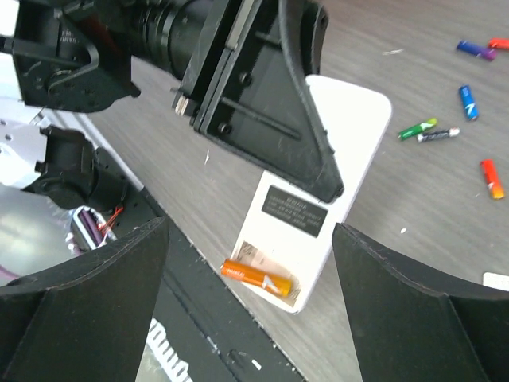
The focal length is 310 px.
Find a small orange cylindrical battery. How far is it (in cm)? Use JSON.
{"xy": [278, 286], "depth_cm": 18.2}
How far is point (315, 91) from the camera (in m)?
0.17
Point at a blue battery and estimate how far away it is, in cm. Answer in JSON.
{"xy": [465, 93], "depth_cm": 35.2}
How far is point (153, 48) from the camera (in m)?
0.21
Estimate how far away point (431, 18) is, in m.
0.40
